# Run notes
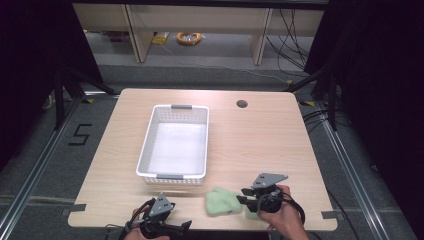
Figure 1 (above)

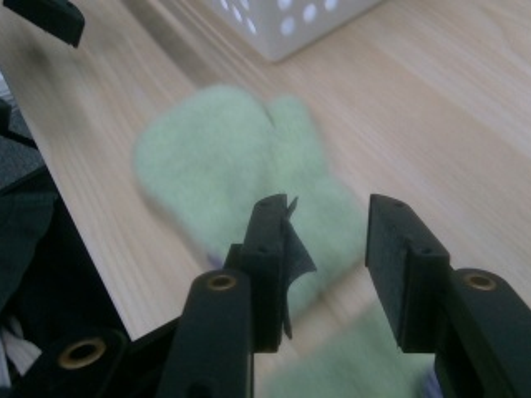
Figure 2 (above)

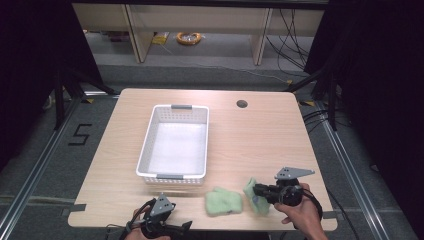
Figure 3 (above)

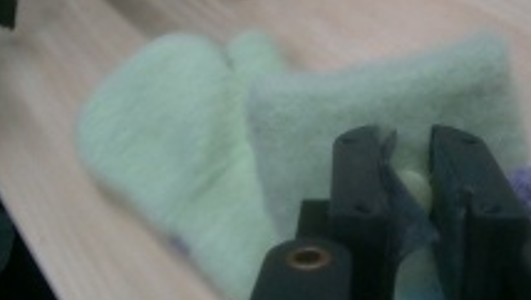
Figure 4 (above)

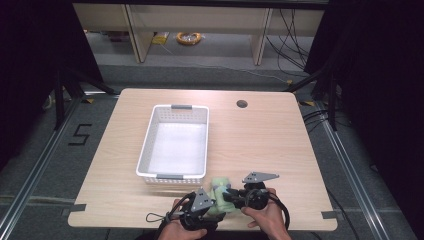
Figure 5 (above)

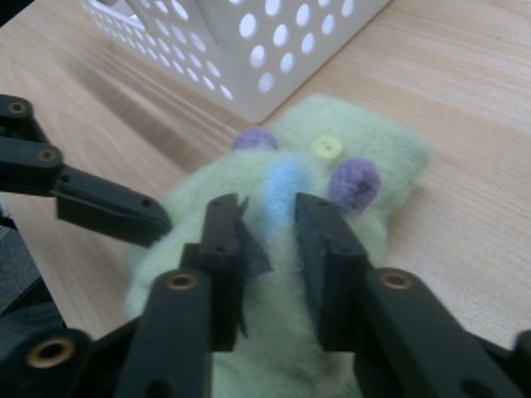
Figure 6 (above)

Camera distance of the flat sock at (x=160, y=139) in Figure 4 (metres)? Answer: 0.198m.
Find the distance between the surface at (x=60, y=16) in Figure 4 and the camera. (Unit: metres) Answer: Approximately 0.303m.
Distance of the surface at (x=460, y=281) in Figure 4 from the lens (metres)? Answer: It's about 0.075m away.
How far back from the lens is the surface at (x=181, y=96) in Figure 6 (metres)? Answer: It's 0.223m away.
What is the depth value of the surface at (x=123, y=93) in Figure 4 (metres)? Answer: Maybe 0.212m.
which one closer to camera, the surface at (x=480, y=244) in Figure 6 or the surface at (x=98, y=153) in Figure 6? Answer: It's the surface at (x=480, y=244) in Figure 6.
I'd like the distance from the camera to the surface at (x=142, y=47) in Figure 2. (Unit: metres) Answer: The surface at (x=142, y=47) in Figure 2 sits about 0.241m away.
